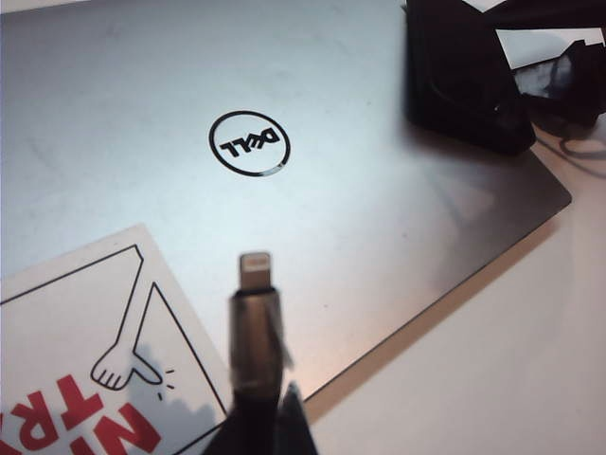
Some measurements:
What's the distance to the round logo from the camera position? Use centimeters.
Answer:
21.4
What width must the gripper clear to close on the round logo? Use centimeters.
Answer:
3.9
